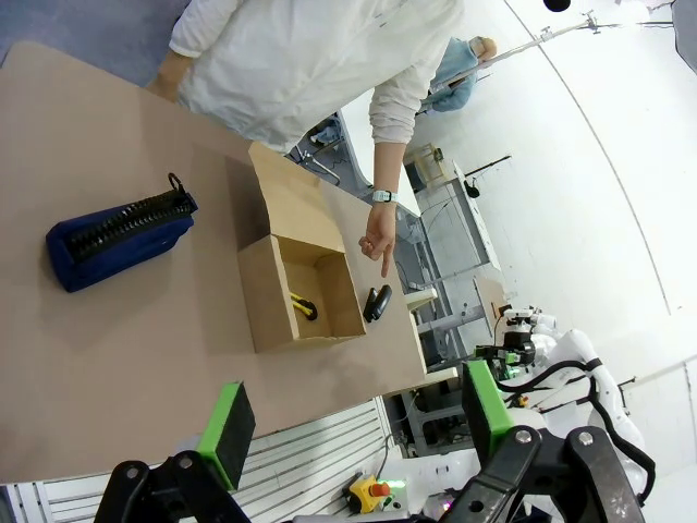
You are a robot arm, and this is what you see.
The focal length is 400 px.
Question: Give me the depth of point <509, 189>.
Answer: around 4.17 m

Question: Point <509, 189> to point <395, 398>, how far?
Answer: around 2.74 m

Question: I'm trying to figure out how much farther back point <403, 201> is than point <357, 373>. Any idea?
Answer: around 0.74 m

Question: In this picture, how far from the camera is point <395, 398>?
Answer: around 2.79 m

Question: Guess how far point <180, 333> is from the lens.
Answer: around 0.52 m

